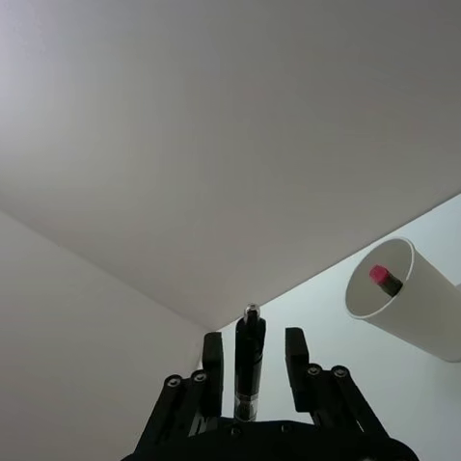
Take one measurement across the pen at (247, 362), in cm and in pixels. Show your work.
Physical size ≈ 1.1 cm
Edges: (235, 362), (261, 363)
Size in pixels = √((261 − 235)² + (363 − 362)²) = 26 px
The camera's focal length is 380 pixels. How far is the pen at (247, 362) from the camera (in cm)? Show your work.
Distance from the camera = focal length × physical size / size in pixels = 380 × 1.1 / 26 = 16.1 cm
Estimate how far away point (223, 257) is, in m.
0.786
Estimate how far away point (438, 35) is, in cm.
37.5
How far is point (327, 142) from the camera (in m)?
0.509
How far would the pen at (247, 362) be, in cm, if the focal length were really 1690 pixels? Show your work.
Distance from the camera = focal length × physical size / size in pixels = 1690 × 1.1 / 26 = 71.5 cm
